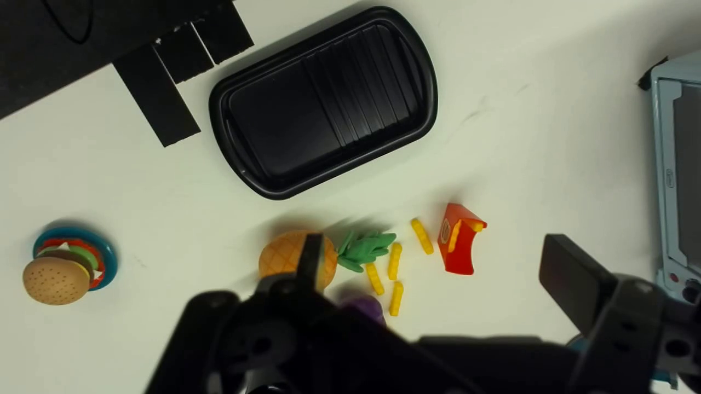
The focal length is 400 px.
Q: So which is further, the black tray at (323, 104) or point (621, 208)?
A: I'd go with point (621, 208).
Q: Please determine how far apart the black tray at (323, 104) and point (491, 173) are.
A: About 23.7 cm, straight-line.
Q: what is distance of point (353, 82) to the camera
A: About 46.8 cm.
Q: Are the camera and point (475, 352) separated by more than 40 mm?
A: yes
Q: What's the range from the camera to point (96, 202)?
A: Looks like 50.8 cm.
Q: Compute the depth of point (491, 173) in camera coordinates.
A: It's 52.9 cm away.
